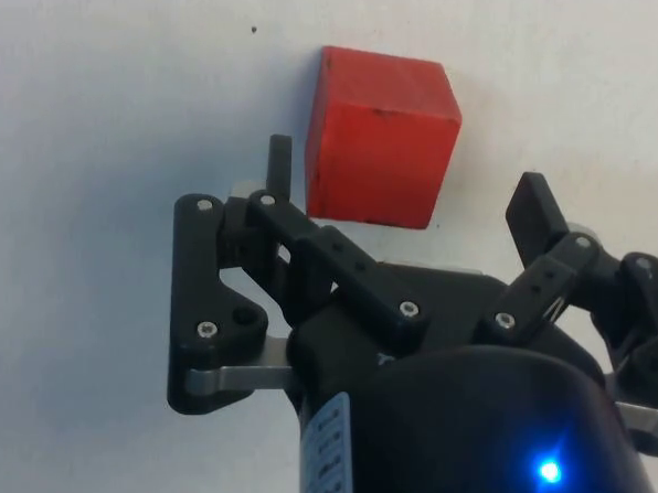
The distance between the lens and the surface at [86, 169] is 30.1 cm.
From the viewpoint of this photo, the surface at [277, 8] is 26.2 cm away.
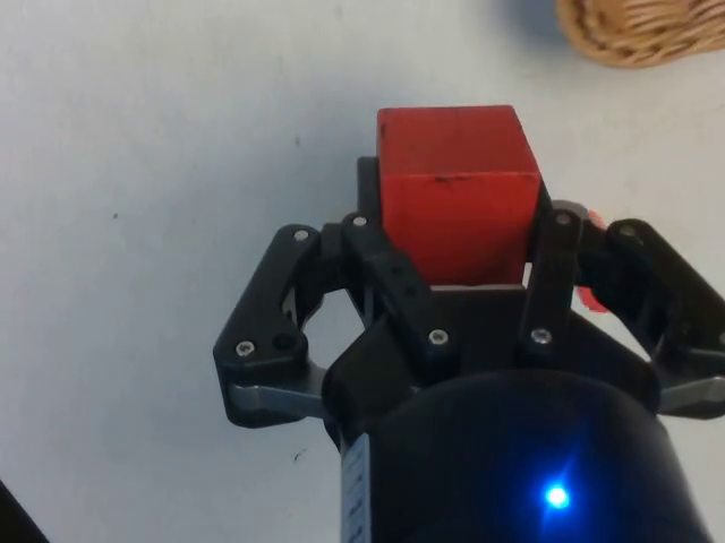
The distance between the lens and the surface at [486, 91] is 35.5 cm.
From the viewpoint of this photo, the surface at [133, 303] is 43.1 cm away.
